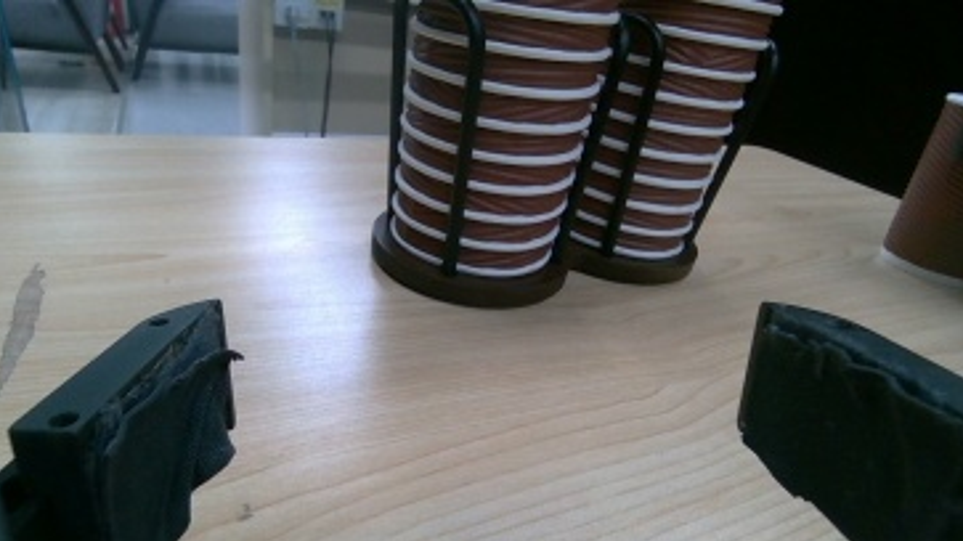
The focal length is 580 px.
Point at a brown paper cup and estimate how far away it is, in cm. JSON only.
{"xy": [937, 242], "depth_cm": 38.2}
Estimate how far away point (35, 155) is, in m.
0.37
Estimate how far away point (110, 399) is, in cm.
6.7
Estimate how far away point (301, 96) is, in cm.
153.8
